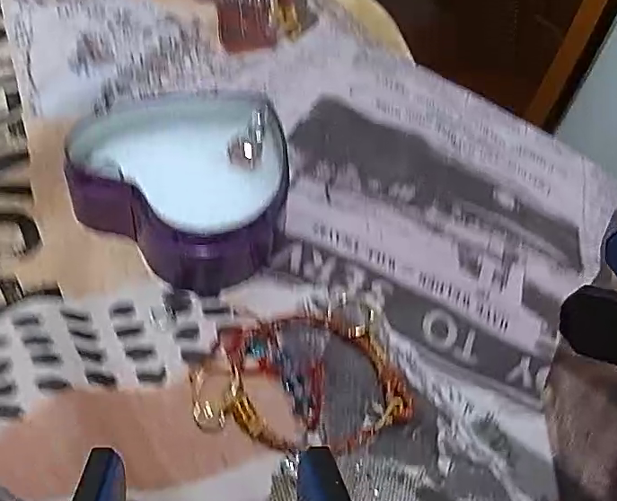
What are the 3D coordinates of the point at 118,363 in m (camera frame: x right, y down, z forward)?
(-0.067, 0.040, 0.185)

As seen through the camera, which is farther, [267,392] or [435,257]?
[435,257]

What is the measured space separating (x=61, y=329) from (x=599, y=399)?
0.215m

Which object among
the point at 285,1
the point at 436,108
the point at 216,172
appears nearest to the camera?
the point at 216,172

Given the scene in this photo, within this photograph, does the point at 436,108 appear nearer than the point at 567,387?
No

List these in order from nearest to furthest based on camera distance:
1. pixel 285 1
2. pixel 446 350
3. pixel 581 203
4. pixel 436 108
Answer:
pixel 446 350, pixel 581 203, pixel 436 108, pixel 285 1

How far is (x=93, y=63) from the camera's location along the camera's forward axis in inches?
11.44

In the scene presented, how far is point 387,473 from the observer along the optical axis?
0.566ft

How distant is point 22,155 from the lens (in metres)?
0.230

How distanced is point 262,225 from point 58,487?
0.122 m

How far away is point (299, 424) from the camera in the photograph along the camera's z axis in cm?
18.1

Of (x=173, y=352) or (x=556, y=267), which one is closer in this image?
(x=173, y=352)

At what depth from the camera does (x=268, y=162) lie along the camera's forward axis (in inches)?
9.21

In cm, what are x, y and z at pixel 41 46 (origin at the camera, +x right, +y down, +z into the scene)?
(-15.6, -13.1, 29.5)

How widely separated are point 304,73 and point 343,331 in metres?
0.195

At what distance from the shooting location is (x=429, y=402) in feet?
0.643

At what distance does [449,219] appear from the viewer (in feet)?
0.867

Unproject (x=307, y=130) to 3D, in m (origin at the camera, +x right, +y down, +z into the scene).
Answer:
(0.001, -0.066, 0.298)

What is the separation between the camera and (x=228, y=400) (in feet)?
0.599

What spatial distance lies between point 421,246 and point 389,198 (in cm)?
3.2

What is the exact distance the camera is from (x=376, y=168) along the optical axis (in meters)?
0.284

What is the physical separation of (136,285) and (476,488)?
15.1 centimetres

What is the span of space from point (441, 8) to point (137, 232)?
7.155 feet
